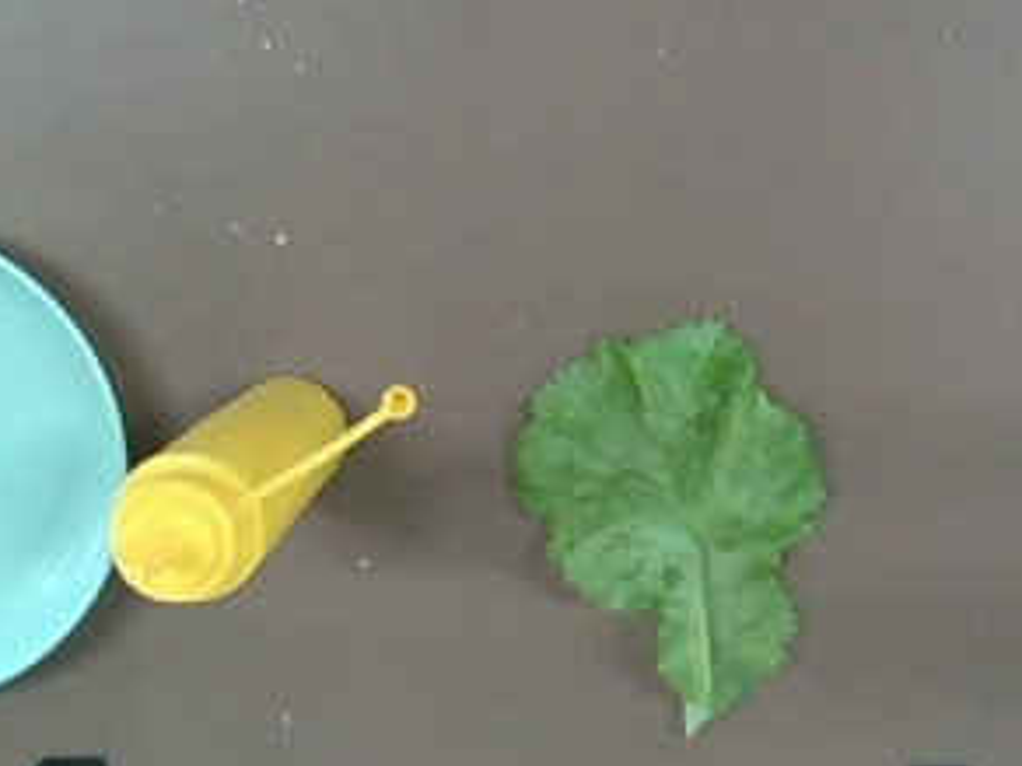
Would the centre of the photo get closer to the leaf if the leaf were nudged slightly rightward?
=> no
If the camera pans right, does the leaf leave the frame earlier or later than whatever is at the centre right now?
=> later
